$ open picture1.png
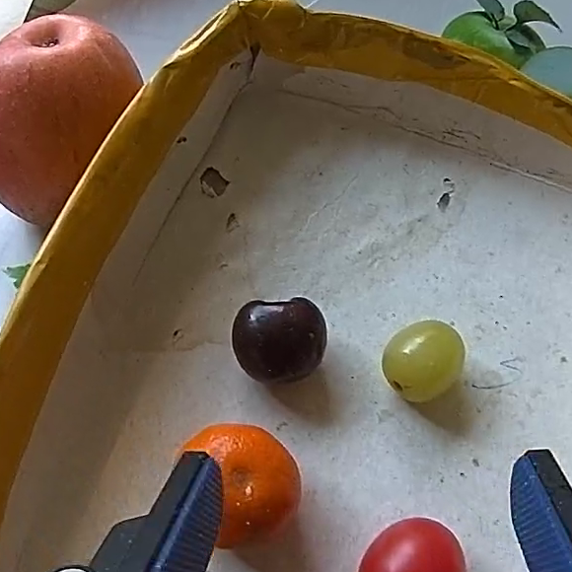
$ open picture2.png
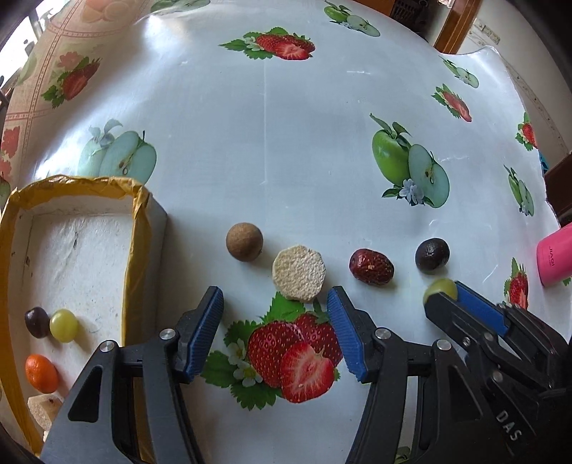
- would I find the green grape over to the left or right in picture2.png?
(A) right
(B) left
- (A) right
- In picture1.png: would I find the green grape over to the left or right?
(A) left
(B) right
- (B) right
